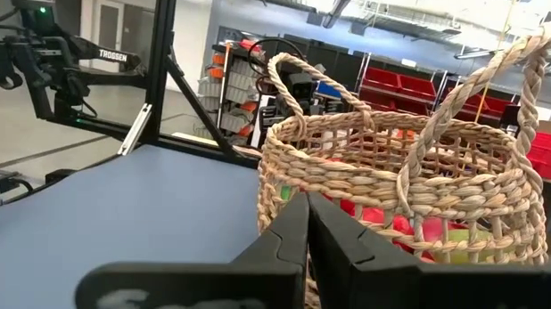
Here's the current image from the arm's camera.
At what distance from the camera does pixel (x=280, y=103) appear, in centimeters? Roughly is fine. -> ~62 centimeters
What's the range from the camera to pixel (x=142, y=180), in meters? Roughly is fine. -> ~0.55 meters
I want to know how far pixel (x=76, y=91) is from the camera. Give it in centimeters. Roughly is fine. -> ~75 centimeters
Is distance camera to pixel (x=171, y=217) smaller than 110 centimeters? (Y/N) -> Y
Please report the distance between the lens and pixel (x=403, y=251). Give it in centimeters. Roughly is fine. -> ~6 centimeters
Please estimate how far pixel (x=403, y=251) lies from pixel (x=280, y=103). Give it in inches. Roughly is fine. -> ~22 inches
